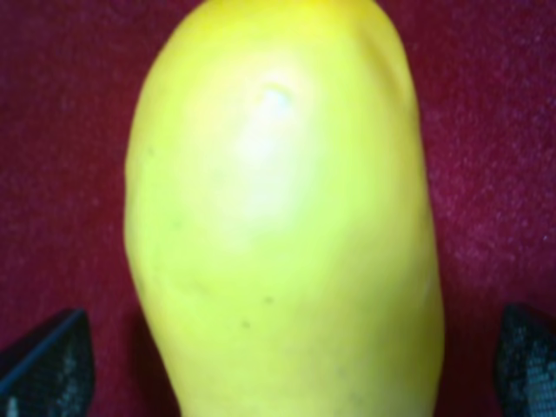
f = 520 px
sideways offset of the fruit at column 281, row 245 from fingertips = 0.4 centimeters to the left
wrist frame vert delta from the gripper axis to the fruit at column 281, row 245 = 3.5 centimeters up
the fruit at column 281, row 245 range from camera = 8.8 centimeters
